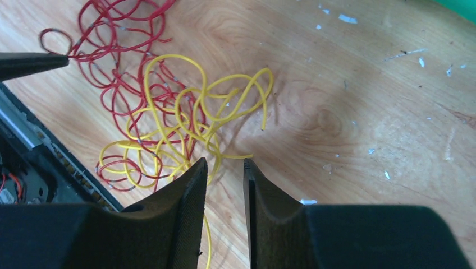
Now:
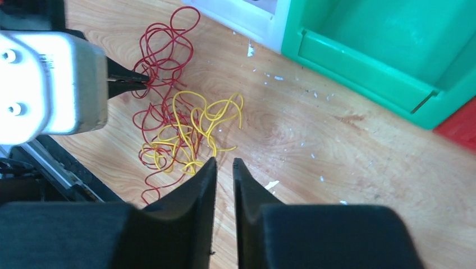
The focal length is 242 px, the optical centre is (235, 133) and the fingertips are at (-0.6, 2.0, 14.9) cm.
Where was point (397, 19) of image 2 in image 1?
out of view
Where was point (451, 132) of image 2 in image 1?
out of view
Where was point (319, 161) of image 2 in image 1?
[397, 186]
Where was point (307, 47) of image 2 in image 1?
out of view
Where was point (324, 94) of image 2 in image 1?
[444, 62]
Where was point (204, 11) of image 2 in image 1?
out of view
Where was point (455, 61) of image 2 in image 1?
out of view
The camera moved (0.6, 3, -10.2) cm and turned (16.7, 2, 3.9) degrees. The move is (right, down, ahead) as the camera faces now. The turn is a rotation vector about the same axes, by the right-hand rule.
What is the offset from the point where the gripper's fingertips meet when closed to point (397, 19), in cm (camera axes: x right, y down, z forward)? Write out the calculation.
Same point in image 1: out of view, so can't triangulate
Estimated depth ≈ 19.1 cm
Right of the camera ≈ 12.9 cm
Down from the camera ≈ -9.1 cm
Offset = (right, down, depth) - fingertips = (12.9, -9.1, 19.1) - (-0.6, 2.0, 14.9) = (13.5, -11.1, 4.2) cm
Between the fingers? no
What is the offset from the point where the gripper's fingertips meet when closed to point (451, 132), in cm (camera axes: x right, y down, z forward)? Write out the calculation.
Same point in image 1: out of view, so can't triangulate
Estimated depth ≈ 14.9 cm
Right of the camera ≈ 13.5 cm
Down from the camera ≈ 0.0 cm
Offset = (right, down, depth) - fingertips = (13.5, 0.0, 14.9) - (-0.6, 2.0, 14.9) = (14.1, -2.0, 0.0) cm
Between the fingers? no
